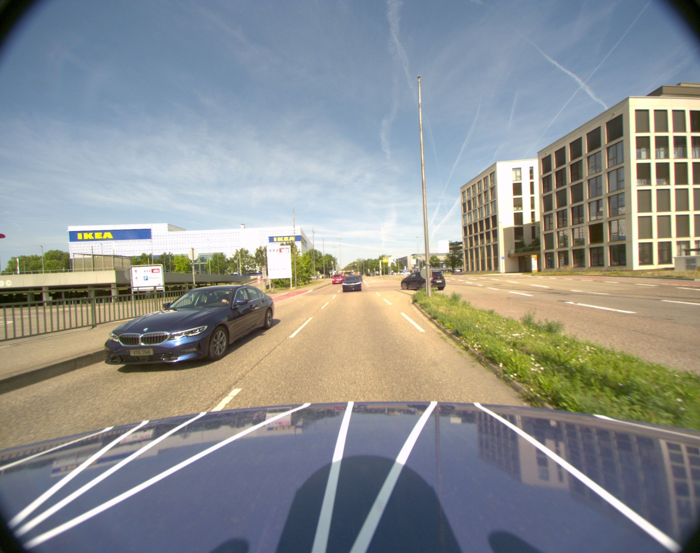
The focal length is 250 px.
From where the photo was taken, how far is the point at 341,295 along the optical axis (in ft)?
68.5

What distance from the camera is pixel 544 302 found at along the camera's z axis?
37.5 ft

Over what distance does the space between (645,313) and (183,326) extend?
13.3m

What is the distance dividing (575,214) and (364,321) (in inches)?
1974

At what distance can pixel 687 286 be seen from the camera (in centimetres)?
1438

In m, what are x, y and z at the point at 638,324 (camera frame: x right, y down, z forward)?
(7.78, 1.24, 6.66)

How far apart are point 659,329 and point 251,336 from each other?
10.3 meters

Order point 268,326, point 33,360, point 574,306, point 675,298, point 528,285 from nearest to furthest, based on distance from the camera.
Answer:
point 33,360
point 268,326
point 574,306
point 675,298
point 528,285

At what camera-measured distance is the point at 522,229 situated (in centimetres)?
5837

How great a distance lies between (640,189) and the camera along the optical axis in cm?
3277

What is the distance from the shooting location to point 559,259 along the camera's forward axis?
4378 centimetres

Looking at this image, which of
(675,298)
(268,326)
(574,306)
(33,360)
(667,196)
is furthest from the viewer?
(667,196)

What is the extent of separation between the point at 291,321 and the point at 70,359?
5.73 meters

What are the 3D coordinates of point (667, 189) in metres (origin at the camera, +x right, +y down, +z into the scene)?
(42.50, -12.12, 33.06)

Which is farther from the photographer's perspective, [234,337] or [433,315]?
[433,315]

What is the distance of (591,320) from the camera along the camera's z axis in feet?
23.8

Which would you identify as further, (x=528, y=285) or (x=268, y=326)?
(x=528, y=285)

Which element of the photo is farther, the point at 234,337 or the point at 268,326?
the point at 268,326

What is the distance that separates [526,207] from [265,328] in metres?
69.6

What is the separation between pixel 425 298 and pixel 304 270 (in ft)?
143

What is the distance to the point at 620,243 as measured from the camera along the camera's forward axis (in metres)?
34.2

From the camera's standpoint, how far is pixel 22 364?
469 centimetres

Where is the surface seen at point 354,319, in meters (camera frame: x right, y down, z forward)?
(0.13, 1.47, 8.87)
